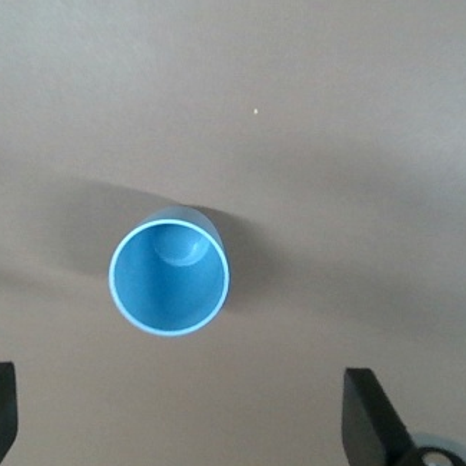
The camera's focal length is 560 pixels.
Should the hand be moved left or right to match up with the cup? left
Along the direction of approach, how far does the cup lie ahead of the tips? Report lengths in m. 0.297
